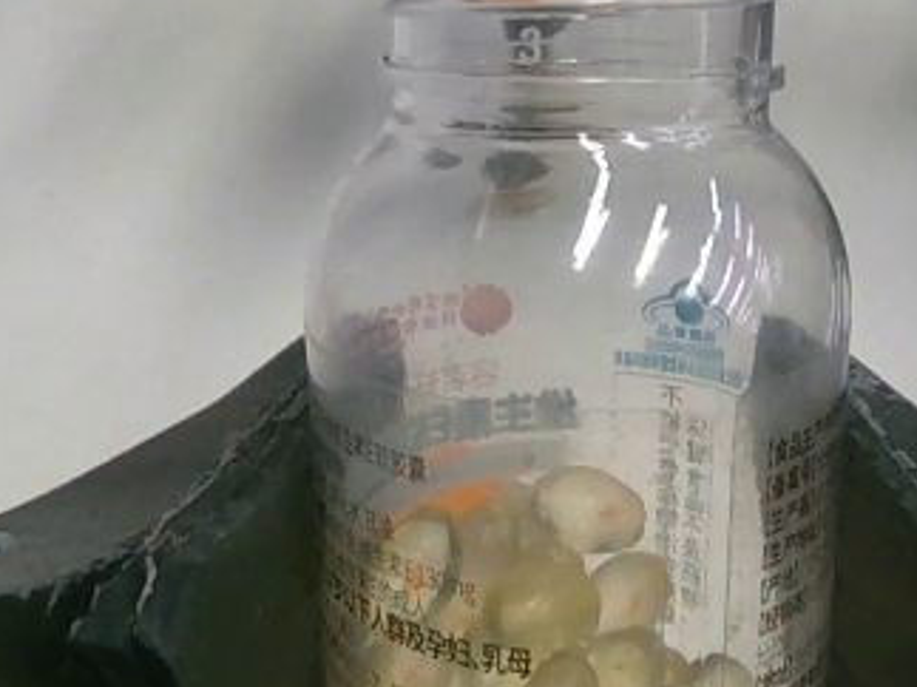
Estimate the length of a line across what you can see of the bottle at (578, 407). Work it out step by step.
True size ~ 4.8 cm
Opposite edges: (313, 407), (833, 407)
Size in pixels = 833 - 313 = 520 px
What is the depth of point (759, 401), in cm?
9.4
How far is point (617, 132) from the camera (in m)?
0.094
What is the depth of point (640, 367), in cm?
9.1
